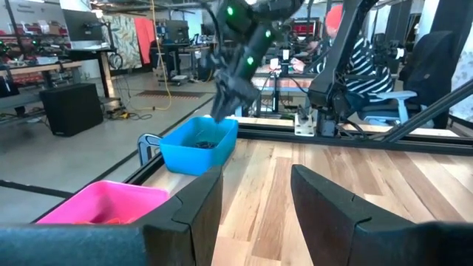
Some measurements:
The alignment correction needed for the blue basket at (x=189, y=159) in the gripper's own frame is 10.7 cm to the left and 15.2 cm down.
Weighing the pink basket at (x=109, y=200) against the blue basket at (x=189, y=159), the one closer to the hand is the pink basket.
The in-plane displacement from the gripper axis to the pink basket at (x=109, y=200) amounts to 20.3 cm to the left and 15.7 cm down.
